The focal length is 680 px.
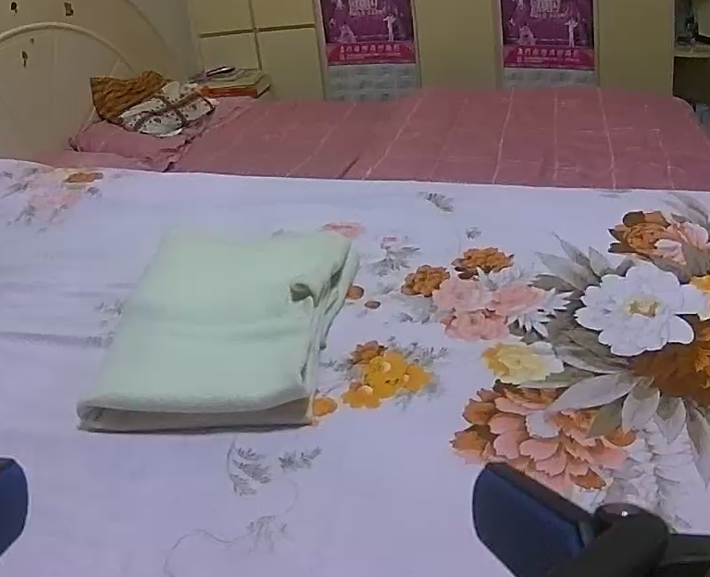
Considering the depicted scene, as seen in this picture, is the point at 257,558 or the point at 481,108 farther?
the point at 481,108

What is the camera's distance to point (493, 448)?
452 millimetres

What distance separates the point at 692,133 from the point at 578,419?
1628mm

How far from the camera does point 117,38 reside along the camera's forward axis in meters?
2.224

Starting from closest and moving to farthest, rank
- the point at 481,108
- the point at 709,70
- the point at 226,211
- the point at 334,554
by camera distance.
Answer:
the point at 334,554 → the point at 226,211 → the point at 481,108 → the point at 709,70

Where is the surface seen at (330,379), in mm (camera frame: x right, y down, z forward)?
(-18, 70, 532)

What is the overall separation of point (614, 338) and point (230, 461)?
0.324 meters

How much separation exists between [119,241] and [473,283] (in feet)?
1.352

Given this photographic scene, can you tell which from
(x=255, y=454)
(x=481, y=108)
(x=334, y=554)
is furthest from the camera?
(x=481, y=108)

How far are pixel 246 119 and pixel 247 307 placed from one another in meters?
1.840

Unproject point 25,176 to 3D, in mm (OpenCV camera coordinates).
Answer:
(-494, -174, 947)

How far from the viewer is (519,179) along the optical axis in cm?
151.8

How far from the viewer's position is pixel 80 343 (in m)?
0.604

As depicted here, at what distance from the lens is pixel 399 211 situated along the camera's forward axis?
78.3cm

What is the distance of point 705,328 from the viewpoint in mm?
540

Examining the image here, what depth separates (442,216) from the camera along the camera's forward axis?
767mm

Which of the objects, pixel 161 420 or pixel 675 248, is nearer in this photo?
pixel 161 420

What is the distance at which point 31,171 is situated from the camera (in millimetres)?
965

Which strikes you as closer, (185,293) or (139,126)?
(185,293)

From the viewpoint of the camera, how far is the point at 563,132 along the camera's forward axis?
5.878ft

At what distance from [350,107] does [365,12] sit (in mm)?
692

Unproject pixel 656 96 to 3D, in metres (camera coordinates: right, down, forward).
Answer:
(1.024, -0.634, 2.085)

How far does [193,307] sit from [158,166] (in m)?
1.433
